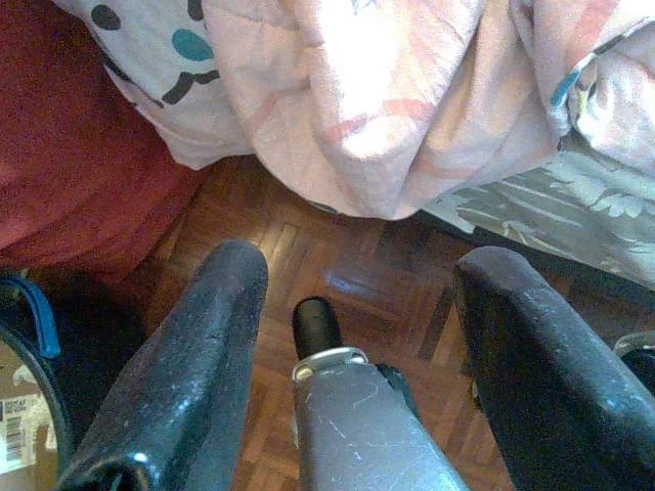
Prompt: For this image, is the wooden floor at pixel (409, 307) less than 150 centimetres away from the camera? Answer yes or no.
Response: Yes.

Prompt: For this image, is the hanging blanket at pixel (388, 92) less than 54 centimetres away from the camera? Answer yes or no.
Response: Yes.

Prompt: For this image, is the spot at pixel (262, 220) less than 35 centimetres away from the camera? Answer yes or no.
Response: No.

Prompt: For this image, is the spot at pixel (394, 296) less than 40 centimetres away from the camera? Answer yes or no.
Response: No.

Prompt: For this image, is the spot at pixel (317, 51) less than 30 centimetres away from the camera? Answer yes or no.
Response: Yes.

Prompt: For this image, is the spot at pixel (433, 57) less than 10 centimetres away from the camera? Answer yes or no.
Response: No.

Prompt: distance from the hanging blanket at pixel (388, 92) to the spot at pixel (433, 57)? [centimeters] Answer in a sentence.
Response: From the hanging blanket at pixel (388, 92) to the spot at pixel (433, 57) it is 2.8 centimetres.

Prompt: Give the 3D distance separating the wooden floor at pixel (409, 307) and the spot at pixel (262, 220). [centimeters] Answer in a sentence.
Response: The estimated distance from the spot at pixel (262, 220) to the wooden floor at pixel (409, 307) is 27.1 centimetres.

